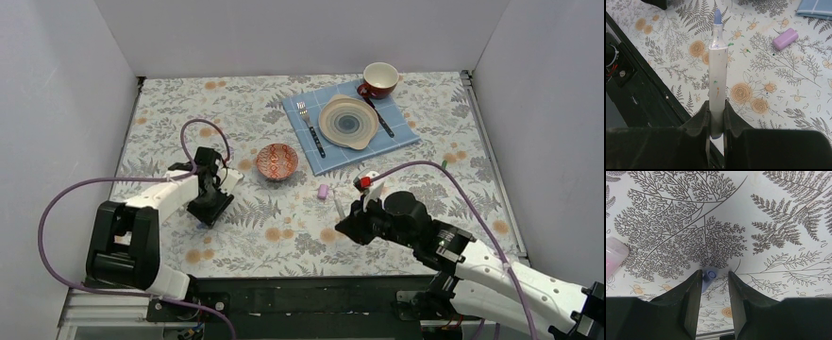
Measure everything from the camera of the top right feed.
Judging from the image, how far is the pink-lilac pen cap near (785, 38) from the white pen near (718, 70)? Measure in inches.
About 7.9 in.
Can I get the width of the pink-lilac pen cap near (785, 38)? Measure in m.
Somewhere near 0.023 m.
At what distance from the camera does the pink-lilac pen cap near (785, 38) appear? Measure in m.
It's about 0.243 m away.
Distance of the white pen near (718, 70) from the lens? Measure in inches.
3.8 in.
